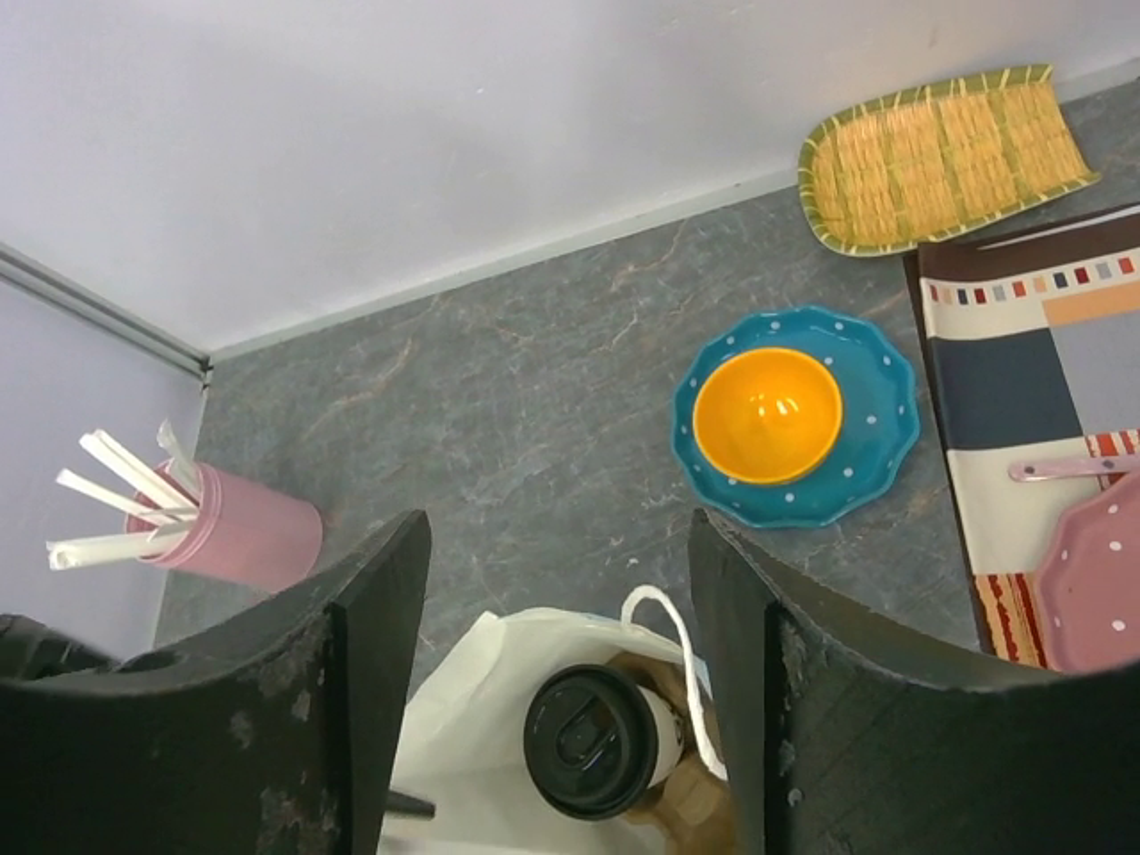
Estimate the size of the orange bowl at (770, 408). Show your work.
True span ≈ 11.1 cm
Opposite edges: (693, 415), (841, 415)
Span in pixels = 841 - 693 = 148 px
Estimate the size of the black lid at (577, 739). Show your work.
True span ≈ 8.5 cm
Opposite edges: (524, 731), (656, 753)
Span in pixels = √((656 - 524)² + (753 - 731)²) = 134 px
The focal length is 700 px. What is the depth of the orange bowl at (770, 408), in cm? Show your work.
Depth = focal length · true span / span in pixels = 700 · 11.1 / 148 = 52.5 cm
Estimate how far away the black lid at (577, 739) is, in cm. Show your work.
Depth = focal length · true span / span in pixels = 700 · 8.5 / 134 = 44.4 cm
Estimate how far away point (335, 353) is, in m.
0.87
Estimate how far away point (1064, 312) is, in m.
0.53
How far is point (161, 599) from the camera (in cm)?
85.4
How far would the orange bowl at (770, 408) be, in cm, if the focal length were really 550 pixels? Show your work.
Depth = focal length · true span / span in pixels = 550 · 11.1 / 148 = 41.2 cm
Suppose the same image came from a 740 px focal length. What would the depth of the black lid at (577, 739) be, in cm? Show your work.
Depth = focal length · true span / span in pixels = 740 · 8.5 / 134 = 46.9 cm
